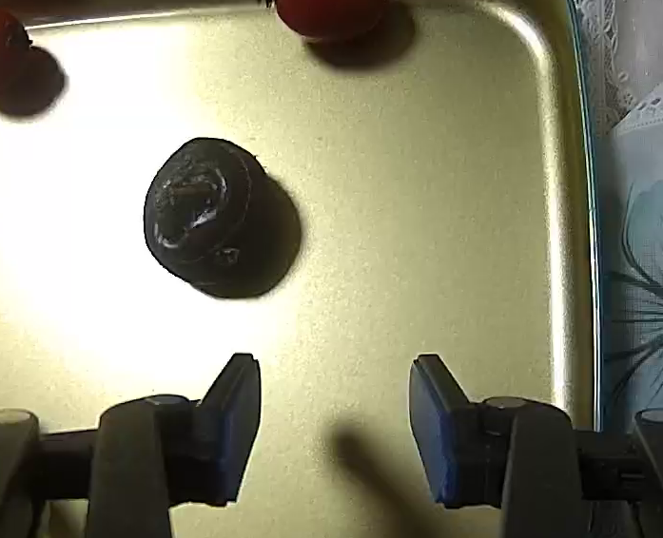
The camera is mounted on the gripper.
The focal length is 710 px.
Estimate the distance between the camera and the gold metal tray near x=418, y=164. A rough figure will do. I'd estimate 22 cm.
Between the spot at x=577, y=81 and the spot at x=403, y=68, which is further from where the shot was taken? The spot at x=403, y=68 is more distant.
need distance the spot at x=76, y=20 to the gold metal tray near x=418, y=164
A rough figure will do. I'd say 14 cm.
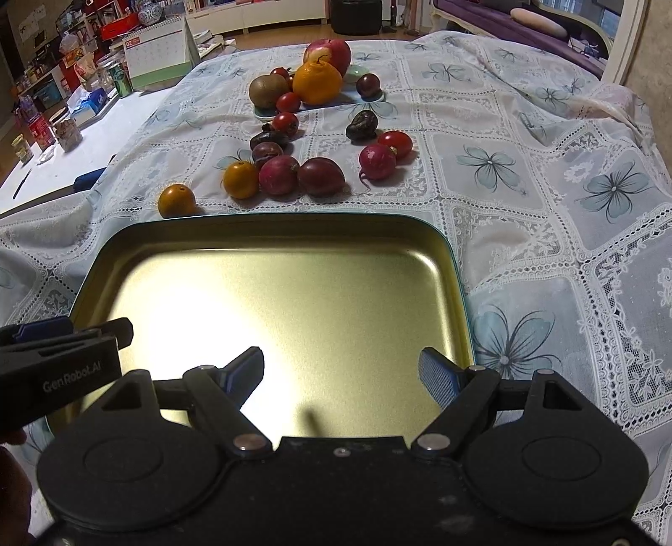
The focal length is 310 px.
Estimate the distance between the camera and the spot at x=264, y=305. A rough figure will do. I'd estimate 23 cm.
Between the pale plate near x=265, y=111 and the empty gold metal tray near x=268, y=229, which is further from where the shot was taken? The pale plate is more distant.
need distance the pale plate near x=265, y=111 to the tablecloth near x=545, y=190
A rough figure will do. I'd say 38 cm.
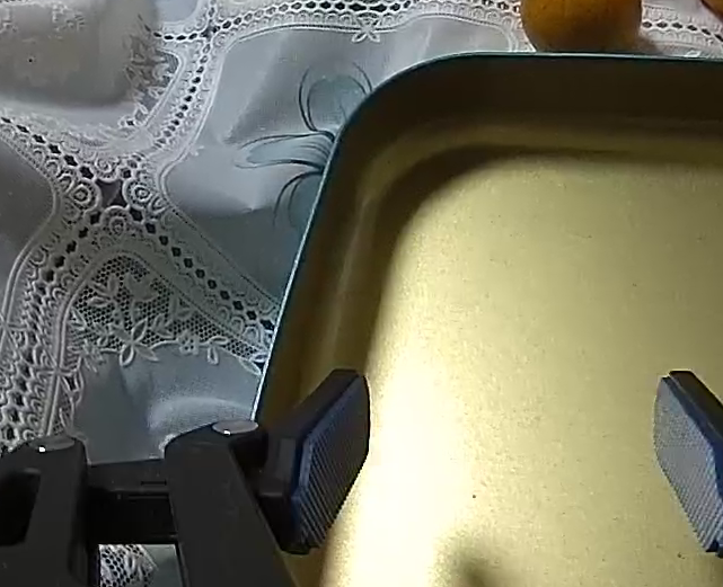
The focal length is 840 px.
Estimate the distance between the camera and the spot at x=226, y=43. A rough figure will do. I'd estimate 31 cm.
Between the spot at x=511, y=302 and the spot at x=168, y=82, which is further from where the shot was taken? The spot at x=168, y=82 is more distant.
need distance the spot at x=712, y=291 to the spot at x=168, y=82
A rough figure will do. I'd say 21 cm.
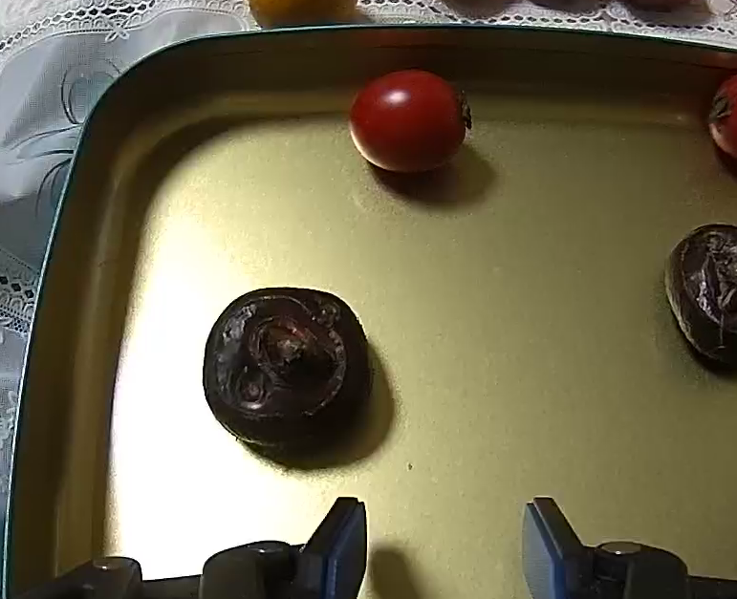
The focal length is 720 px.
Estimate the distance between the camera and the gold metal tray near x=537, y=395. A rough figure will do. I'd estimate 20 cm.
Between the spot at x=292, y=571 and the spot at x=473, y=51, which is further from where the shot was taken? The spot at x=473, y=51 is more distant.
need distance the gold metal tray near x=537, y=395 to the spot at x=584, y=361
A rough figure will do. I'd say 2 cm.
